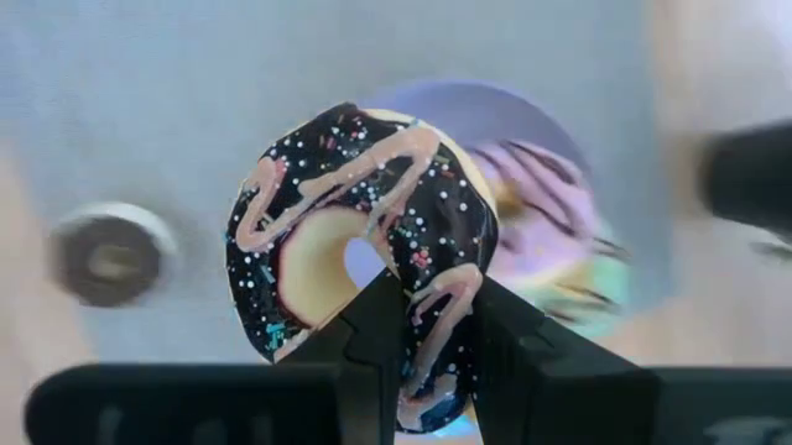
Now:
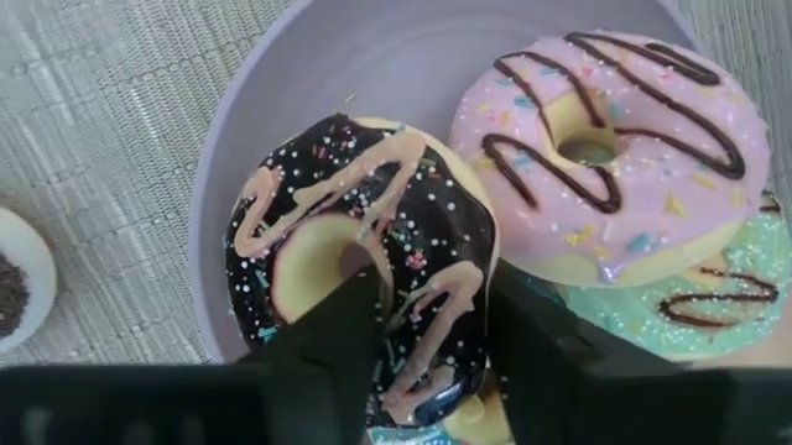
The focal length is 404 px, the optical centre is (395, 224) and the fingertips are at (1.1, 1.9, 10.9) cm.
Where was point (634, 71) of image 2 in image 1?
[535, 171]
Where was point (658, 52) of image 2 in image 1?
[549, 162]
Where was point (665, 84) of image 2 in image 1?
[548, 181]
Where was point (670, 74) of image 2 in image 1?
[552, 175]
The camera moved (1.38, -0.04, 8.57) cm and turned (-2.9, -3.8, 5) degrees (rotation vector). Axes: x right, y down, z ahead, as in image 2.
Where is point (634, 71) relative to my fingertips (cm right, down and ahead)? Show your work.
Match in image 1: (535, 171)
Lens distortion: small
Corrected for the turn = (535, 171) rotated by (2.9, 3.8, -5) degrees = (561, 135)
Shift in x = 561 - 634 = -73 px
Pixels from centre = 561 - 395 = 166 px
Depth = (focal length × move right - pixels from centre × move ahead) / shift = (404 × 1.38 - 166 × 8.57) / (-73) = (557.52 - 1422.62) / (-73) = -865.1 / (-73) = 11.9 cm
Right of the camera ≈ 7.2 cm
Down from the camera ≈ -4.6 cm
Offset = (right, down, depth) - fingertips = (7.2, -4.6, 11.9) - (1.1, 1.9, 10.9) = (6.1, -6.5, 1.0) cm
Between the fingers? no
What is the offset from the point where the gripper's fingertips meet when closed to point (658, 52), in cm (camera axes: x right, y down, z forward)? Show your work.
Match in image 1: (549, 162)
Lens distortion: small
Corrected for the turn = (549, 162) rotated by (2.9, 3.8, -5) degrees = (575, 124)
Shift in x = 575 - 658 = -83 px
Pixels from centre = 575 - 395 = 180 px
Depth = (focal length × move right - pixels from centre × move ahead) / shift = (404 × 1.38 - 180 × 8.57) / (-83) = (557.52 - 1542.6) / (-83) = -985.08 / (-83) = 11.9 cm
Right of the camera = (x - centre x) × depth / focal length = (658 - 395) × 11.9 / 404 = 7.7 cm
Down from the camera = (y - centre y) × depth / focal length = (52 - 224) × 11.9 / 404 = -5.1 cm
Offset = (right, down, depth) - fingertips = (7.7, -5.1, 11.9) - (1.1, 1.9, 10.9) = (6.6, -7.0, 1.0) cm
Between the fingers? no
